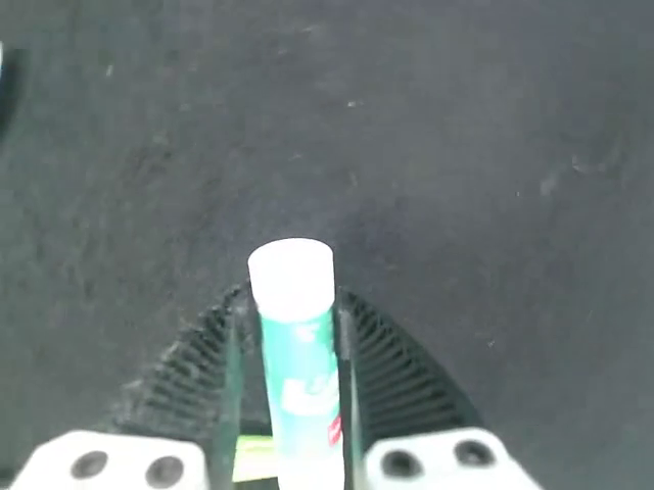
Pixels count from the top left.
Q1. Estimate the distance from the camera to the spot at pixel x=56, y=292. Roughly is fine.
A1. Along the camera's viewing axis, the spot at pixel x=56, y=292 is 15 cm out.

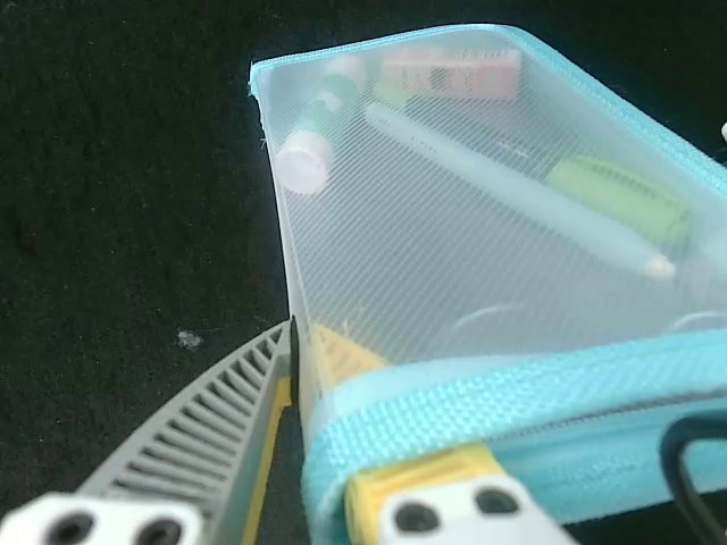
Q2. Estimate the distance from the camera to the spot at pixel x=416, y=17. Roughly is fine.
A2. Along the camera's viewing axis, the spot at pixel x=416, y=17 is 33 cm out.

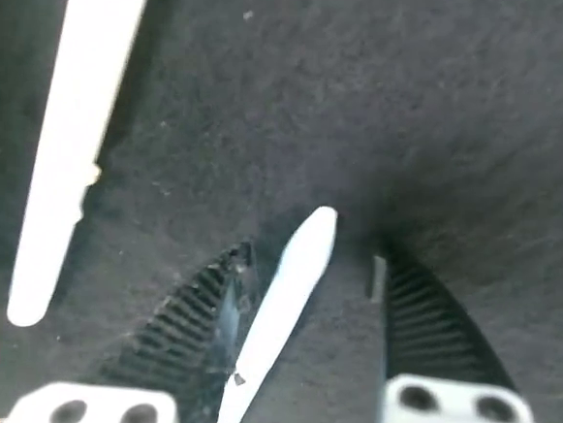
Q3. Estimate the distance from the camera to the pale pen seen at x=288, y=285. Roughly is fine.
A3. Along the camera's viewing axis, the pale pen seen at x=288, y=285 is 13 cm out.

